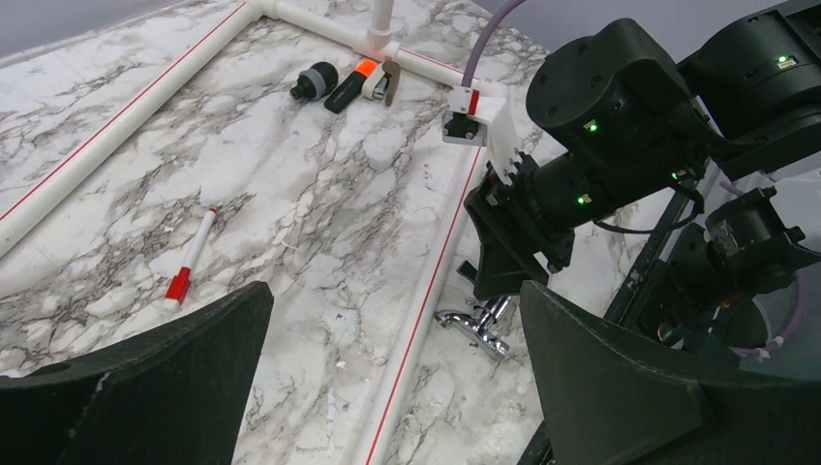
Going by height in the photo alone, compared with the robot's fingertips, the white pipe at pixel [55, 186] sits higher.
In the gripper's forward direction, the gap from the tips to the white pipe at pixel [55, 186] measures 22.0 cm.
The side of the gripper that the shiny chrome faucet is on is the right.
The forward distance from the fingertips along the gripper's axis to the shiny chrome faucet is 12.1 cm.
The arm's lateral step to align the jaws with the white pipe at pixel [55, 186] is 34.2 cm left.
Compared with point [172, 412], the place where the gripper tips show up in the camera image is higher.
